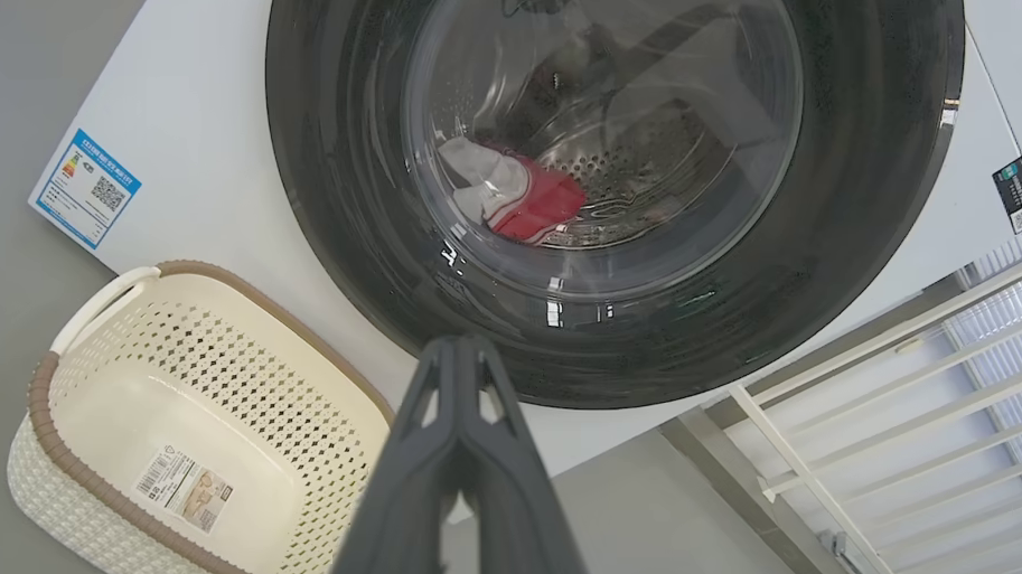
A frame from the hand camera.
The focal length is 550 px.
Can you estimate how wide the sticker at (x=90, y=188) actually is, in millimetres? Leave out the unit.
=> 66
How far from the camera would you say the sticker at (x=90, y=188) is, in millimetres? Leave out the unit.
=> 470
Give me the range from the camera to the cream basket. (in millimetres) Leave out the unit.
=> 515
